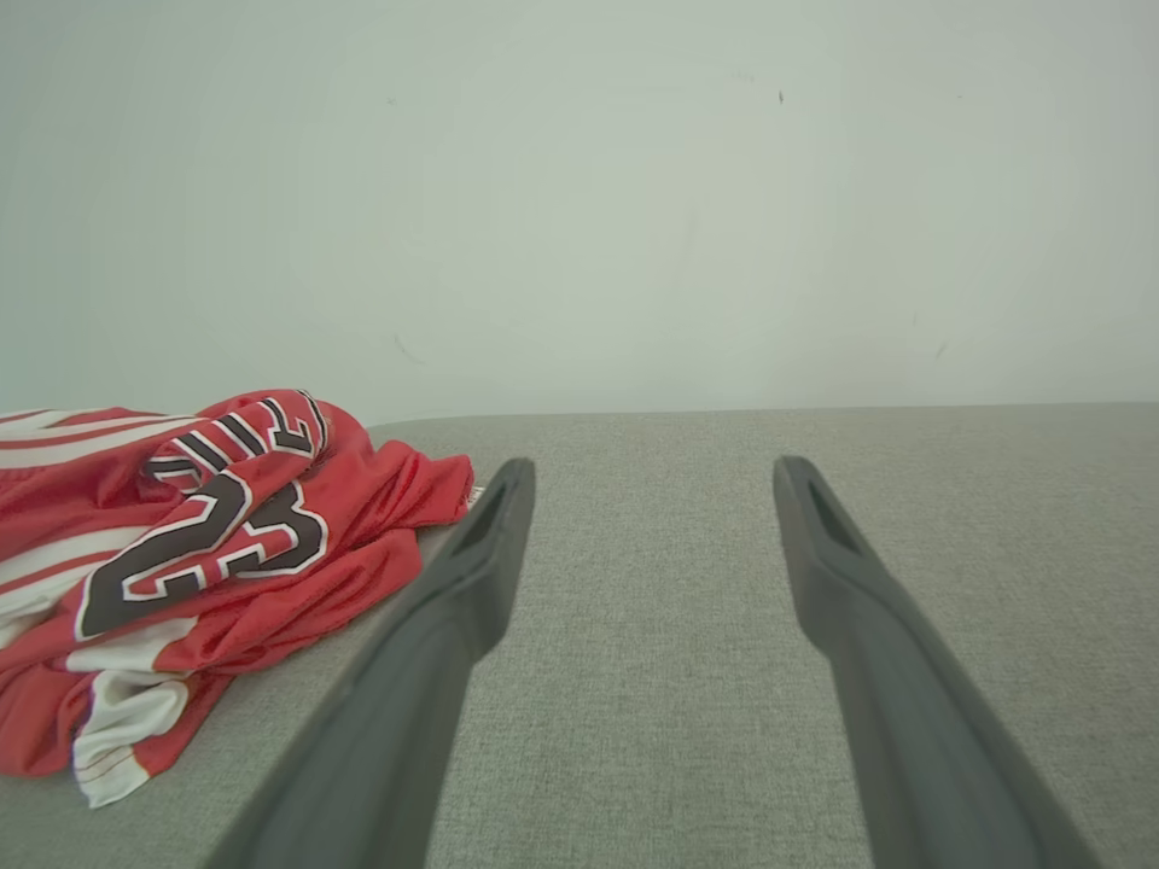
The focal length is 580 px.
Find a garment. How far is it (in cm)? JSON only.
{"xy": [128, 550], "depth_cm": 22.1}
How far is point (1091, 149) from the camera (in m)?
0.526
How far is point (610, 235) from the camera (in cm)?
57.5
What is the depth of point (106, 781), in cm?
21.2
